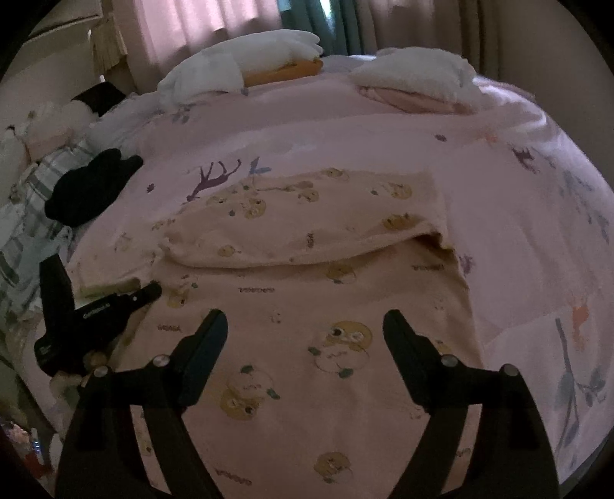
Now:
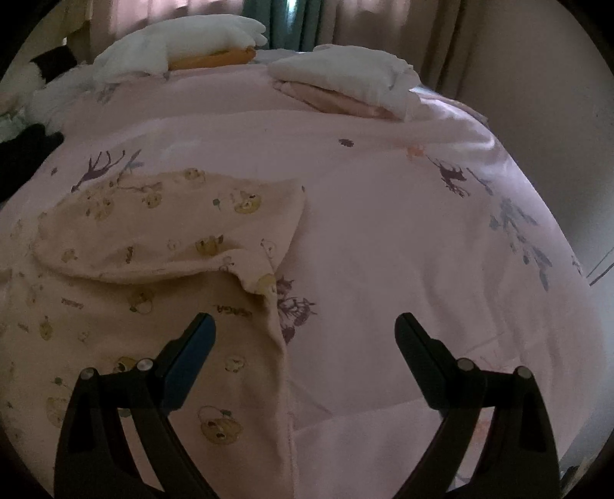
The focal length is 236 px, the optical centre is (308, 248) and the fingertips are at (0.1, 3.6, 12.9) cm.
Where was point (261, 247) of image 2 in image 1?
[438, 218]
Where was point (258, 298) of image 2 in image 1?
[448, 252]
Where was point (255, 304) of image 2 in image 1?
[444, 258]
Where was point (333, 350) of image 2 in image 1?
[490, 287]
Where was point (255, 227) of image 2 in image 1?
[421, 206]
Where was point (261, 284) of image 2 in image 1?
[449, 242]
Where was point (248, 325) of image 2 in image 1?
[441, 274]
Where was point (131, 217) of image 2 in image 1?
[294, 211]
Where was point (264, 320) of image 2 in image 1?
[454, 267]
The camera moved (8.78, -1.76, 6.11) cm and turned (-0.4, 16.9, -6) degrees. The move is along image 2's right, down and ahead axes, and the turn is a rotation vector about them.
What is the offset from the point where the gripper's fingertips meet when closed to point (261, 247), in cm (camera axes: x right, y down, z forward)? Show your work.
Same point in image 1: (438, 218)
Lens distortion: too large to triangulate
Depth ~ 16.6 cm
Right of the camera = (x - centre x) * depth / focal length = (261 - 308) * 16.6 / 236 = -3.3 cm
Down from the camera = (y - centre y) * depth / focal length = (247 - 248) * 16.6 / 236 = -0.1 cm
From the fingertips = (right, down, depth) - fingertips = (-3.3, -0.1, 16.6) - (0.1, 3.6, 12.9) = (-3.4, -3.7, 3.7) cm
Would the fingertips close on that exact spot? no
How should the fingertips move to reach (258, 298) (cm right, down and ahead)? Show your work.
Same point in image 1: (448, 252)
Lens distortion: too large to triangulate
Depth ~ 14.2 cm
Right of the camera = (x - centre x) * depth / focal length = (258 - 308) * 14.2 / 236 = -3.0 cm
Down from the camera = (y - centre y) * depth / focal length = (298 - 248) * 14.2 / 236 = 3.0 cm
From the fingertips = (right, down, depth) - fingertips = (-3.0, 3.0, 14.2) - (0.1, 3.6, 12.9) = (-3.1, -0.6, 1.3) cm
Would the fingertips close on that exact spot? maybe
